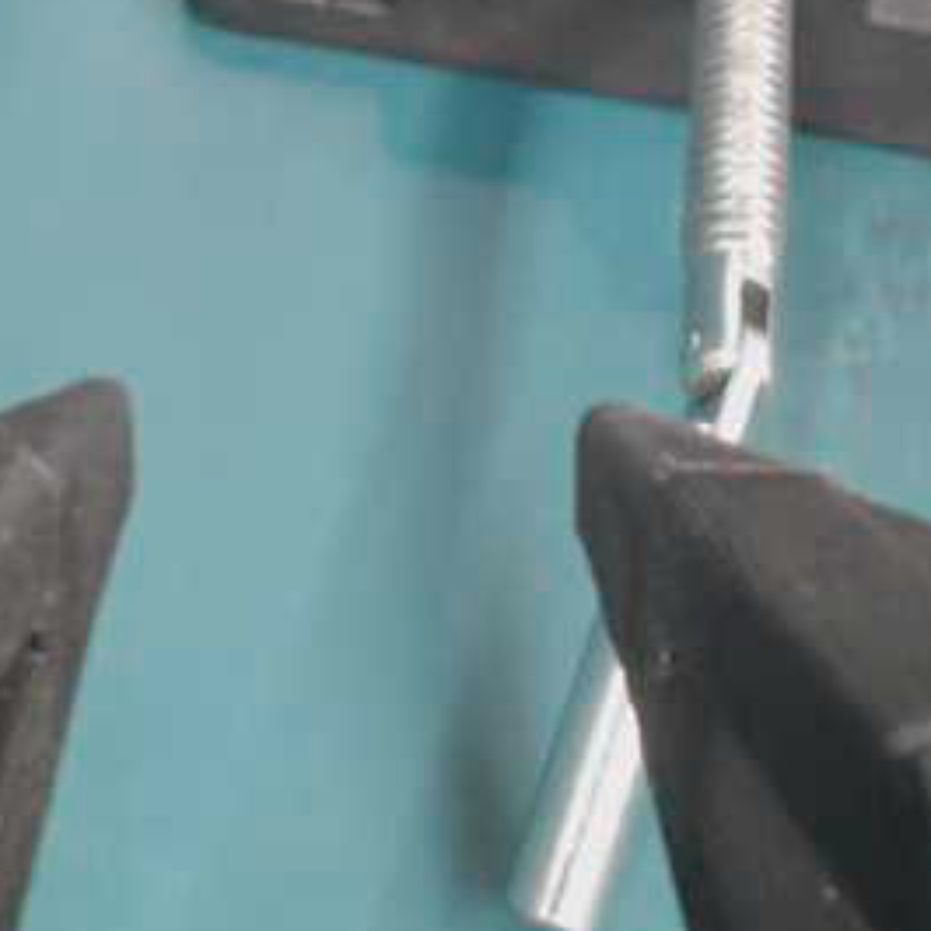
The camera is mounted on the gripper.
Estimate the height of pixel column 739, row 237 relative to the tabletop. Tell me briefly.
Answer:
It's 4.2 centimeters up.
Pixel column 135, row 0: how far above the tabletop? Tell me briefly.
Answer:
It's 0.0 centimeters up.
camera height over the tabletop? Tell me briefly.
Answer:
The camera is at 25.3 centimeters.
